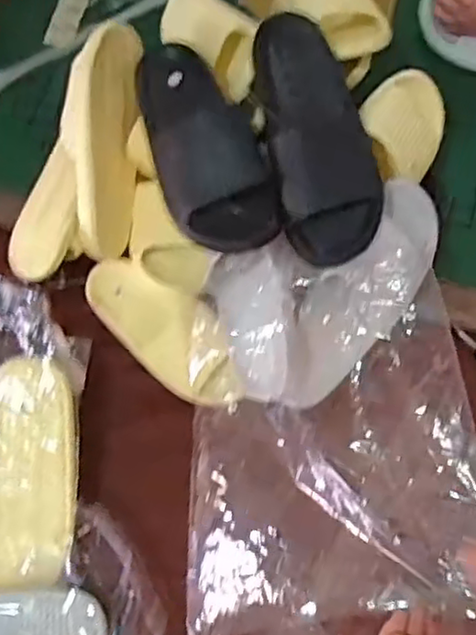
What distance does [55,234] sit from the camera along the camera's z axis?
82.1cm

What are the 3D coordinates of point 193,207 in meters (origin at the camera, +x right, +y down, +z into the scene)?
(-0.043, -0.106, 0.684)

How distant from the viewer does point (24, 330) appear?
0.751 metres

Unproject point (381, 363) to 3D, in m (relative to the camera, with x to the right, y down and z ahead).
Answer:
(0.135, 0.044, 0.610)

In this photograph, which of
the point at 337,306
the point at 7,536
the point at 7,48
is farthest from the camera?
the point at 7,48

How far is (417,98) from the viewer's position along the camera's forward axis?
2.617ft

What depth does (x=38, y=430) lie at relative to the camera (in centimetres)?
73.6

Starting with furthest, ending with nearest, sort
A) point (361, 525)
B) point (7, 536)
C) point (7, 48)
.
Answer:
1. point (7, 48)
2. point (7, 536)
3. point (361, 525)

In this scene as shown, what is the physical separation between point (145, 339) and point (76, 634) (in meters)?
0.343

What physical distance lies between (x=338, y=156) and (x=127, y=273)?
0.302m

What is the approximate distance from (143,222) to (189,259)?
80 mm

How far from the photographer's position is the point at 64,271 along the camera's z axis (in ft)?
2.779

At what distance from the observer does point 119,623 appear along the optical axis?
68.5 cm

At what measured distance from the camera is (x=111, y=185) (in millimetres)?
802

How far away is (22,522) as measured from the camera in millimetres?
726

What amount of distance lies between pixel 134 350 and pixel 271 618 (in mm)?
403

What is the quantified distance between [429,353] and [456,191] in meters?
0.331

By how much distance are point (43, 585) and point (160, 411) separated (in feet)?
0.768

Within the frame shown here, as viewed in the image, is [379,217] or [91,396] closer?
[379,217]

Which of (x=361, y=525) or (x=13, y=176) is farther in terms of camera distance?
(x=13, y=176)

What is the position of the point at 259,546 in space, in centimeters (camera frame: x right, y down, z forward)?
(1.8, 19.3, 53.7)

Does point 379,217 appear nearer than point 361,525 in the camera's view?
No

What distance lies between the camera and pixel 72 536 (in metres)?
0.715
